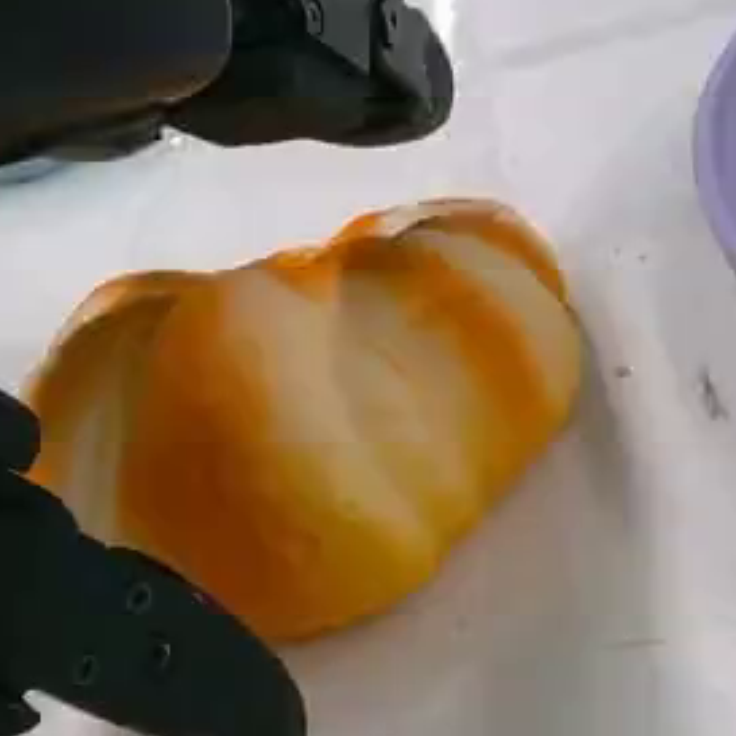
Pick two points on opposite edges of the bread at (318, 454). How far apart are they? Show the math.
Physical size: about 5.9 cm
Opposite edges: (270, 256), (360, 623)
Apparent size = sqrt((360 - 270)^2 + (623 - 256)^2) = 378 px
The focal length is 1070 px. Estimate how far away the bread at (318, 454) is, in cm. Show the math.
Distance from the camera = focal length * physical size / apparent size = 1070 * 5.9 / 378 = 16.7 cm
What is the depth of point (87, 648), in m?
0.10
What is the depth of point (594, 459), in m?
0.19
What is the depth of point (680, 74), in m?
0.27
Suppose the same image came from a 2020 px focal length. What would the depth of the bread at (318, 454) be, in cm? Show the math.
Distance from the camera = focal length * physical size / apparent size = 2020 * 5.9 / 378 = 31.5 cm
